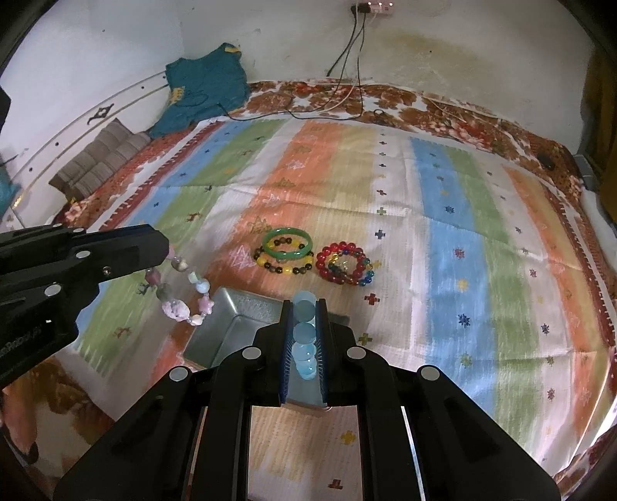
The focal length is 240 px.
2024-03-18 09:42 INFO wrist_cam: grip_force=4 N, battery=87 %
**Question:** depth from camera for the striped bedspread near (x=444, y=200)
Report lengths in inches. Digits only.
**Answer:** 16.4

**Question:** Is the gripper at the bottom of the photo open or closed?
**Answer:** The gripper is partly open, with a narrow gap between its two jaws.

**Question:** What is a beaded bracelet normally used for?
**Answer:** It is normally worn around the wrist as jewellery.

**Question:** Which has the larger distance to the camera, pixel (x=480, y=216) or the metal tray near (x=231, y=323)?
**Answer:** pixel (x=480, y=216)

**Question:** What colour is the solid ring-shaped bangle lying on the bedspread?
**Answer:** The bangle is green.

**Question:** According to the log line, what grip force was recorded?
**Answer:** The recorded grip force was 4 N.

**Question:** Would pixel (x=383, y=289) be farther from the viewpoint than pixel (x=353, y=179)? Write 1 for yes and 0 for no.
**Answer:** 0

